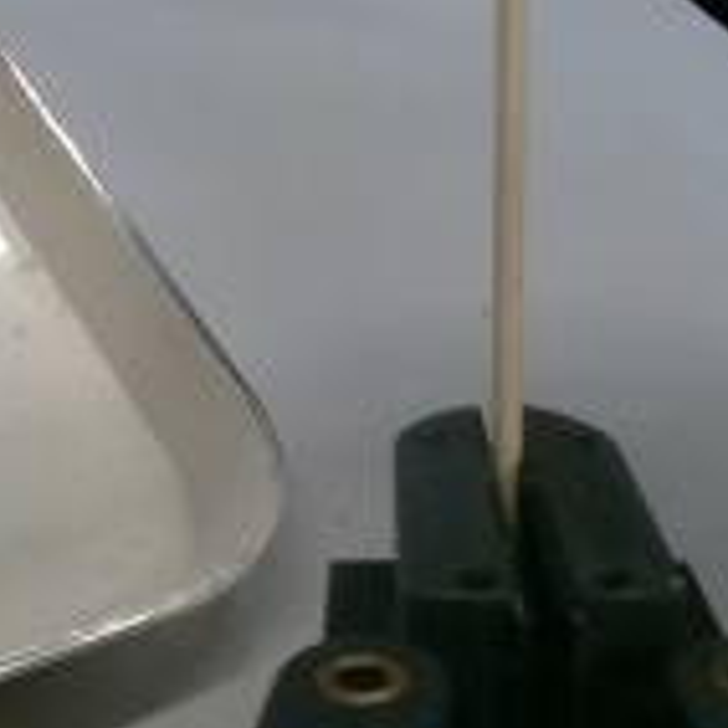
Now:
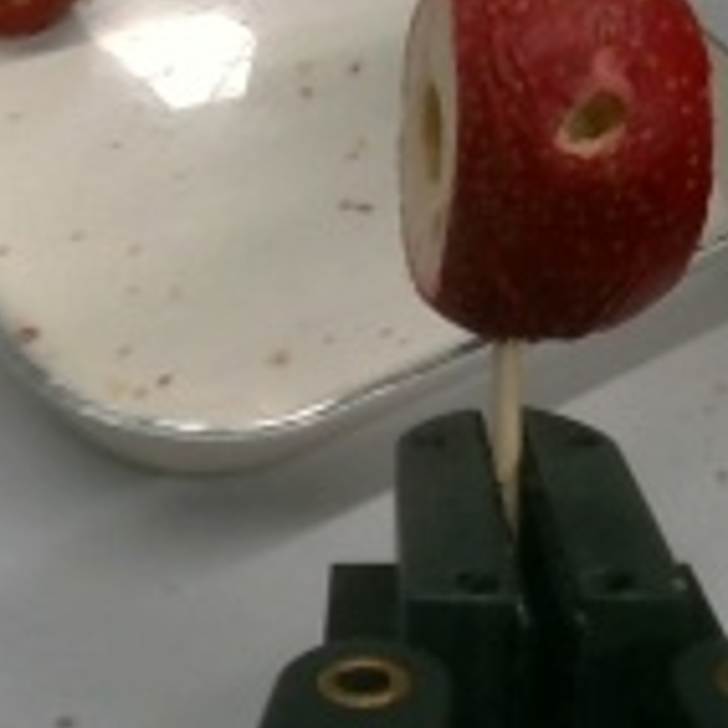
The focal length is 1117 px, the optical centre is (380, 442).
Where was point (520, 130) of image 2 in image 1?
moved
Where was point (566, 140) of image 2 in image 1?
moved
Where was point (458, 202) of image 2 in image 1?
moved
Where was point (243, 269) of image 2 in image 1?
out of view
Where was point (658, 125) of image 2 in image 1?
moved
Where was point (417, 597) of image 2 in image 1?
on the gripper
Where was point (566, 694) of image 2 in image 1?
on the gripper
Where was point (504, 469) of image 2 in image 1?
on the gripper
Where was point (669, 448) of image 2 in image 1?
out of view
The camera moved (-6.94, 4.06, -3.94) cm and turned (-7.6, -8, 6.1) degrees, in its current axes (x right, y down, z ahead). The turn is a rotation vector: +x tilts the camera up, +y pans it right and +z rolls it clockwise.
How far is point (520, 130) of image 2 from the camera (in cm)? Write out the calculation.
Same point in image 1: it moved, so can't triangulate
Estimated depth ≈ 7.2 cm
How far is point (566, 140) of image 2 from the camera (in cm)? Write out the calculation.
Same point in image 1: it moved, so can't triangulate
Estimated depth ≈ 7.1 cm
